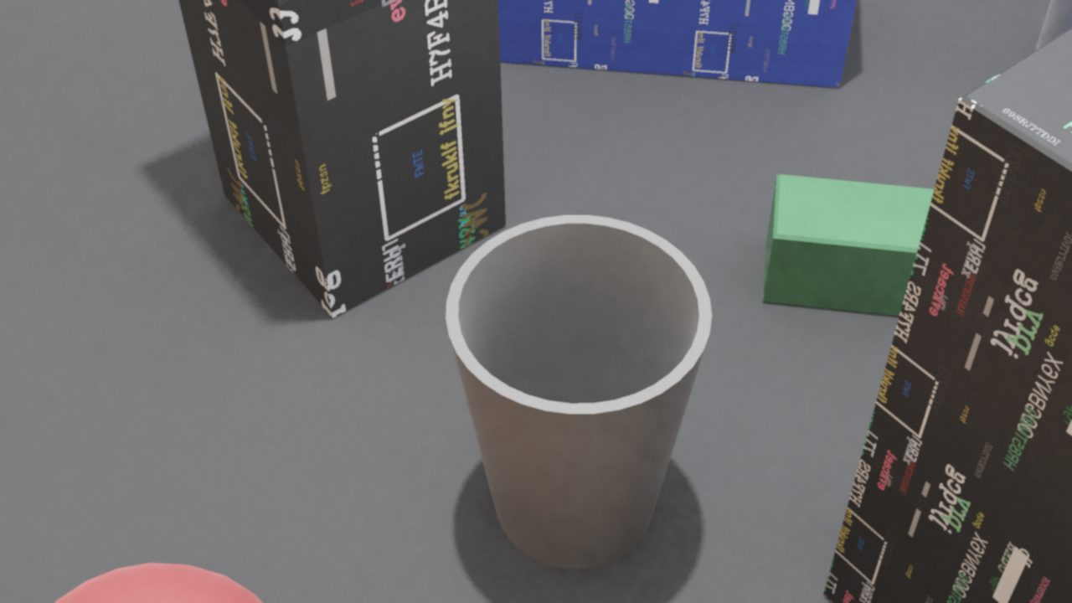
the cup at pixel [577, 346] vs the spot at pixel [554, 71] nearer: The cup at pixel [577, 346].
line length the block at pixel [842, 243] to the cup at pixel [577, 346]: 10 cm.
the spot at pixel [610, 26] depth from viewpoint: 53 cm.
closest to lens, the spot at pixel [936, 444] or the block at pixel [842, 243]: The spot at pixel [936, 444].
